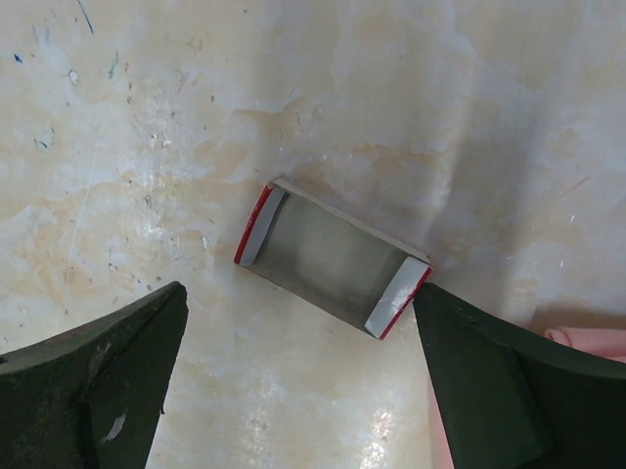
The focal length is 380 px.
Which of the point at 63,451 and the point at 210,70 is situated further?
the point at 210,70

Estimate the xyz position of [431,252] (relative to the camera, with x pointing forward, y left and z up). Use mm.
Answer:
(146, -45, -6)

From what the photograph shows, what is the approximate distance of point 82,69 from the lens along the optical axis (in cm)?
15.1

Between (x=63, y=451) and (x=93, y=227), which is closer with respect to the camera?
(x=63, y=451)

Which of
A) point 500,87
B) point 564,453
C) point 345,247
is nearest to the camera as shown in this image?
point 564,453

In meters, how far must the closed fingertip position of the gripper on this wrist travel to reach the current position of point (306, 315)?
0.021

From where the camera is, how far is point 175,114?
149 mm

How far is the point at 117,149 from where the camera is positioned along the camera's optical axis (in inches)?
6.26

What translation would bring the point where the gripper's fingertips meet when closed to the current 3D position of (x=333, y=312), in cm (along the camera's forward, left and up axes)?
(1.0, -1.2, -1.1)

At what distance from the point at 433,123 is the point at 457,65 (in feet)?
0.063

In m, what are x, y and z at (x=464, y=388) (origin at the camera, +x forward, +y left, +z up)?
(0.105, -0.042, -0.042)

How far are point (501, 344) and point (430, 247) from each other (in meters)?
0.062

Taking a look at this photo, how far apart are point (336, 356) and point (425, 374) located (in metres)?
0.039

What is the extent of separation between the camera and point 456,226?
0.140 metres

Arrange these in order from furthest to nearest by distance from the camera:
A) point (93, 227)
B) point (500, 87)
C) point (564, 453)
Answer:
point (93, 227), point (500, 87), point (564, 453)

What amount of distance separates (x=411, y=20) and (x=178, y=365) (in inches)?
7.09

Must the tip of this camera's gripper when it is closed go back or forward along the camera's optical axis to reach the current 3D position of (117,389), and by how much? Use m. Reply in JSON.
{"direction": "back", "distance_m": 0.056}

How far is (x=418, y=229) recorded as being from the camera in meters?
0.144

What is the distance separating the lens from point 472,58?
0.402 feet

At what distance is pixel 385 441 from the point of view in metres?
0.179

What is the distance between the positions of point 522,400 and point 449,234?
7.4cm

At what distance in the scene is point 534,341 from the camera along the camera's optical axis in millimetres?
88

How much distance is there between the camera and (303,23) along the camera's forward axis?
5.10 inches

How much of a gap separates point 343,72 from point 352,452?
6.72 inches

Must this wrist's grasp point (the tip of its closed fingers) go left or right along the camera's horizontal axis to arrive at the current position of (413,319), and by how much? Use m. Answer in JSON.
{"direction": "right", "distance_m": 0.045}

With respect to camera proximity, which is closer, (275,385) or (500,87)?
(500,87)

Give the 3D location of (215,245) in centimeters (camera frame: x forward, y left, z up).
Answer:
(16.4, 4.2, -0.3)
